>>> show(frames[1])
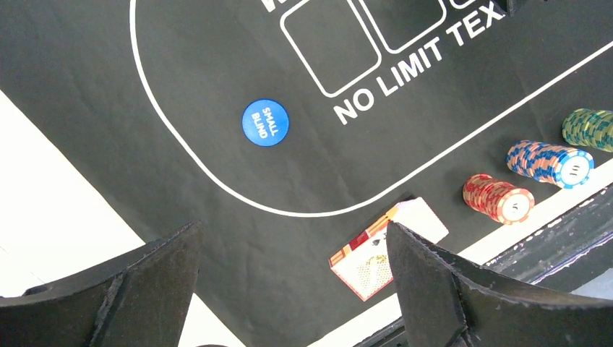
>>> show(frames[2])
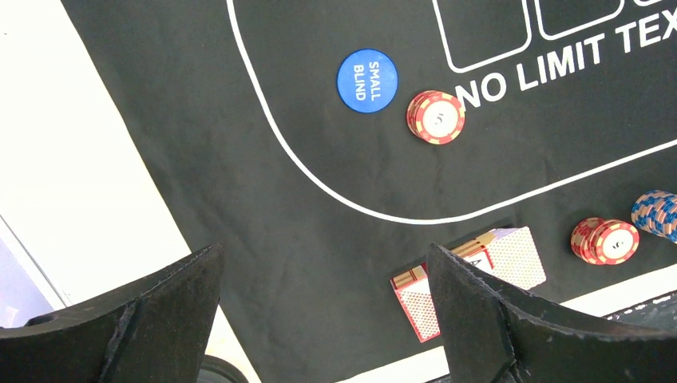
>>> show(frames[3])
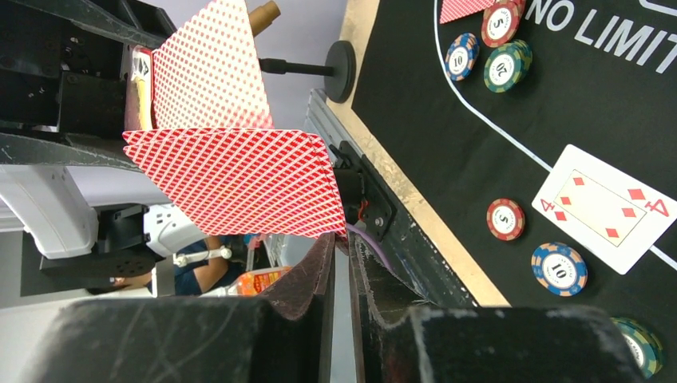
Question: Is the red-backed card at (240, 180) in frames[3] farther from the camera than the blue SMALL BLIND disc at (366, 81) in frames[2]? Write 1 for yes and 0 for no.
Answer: 0

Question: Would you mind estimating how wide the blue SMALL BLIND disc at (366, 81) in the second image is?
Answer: 4.9 centimetres

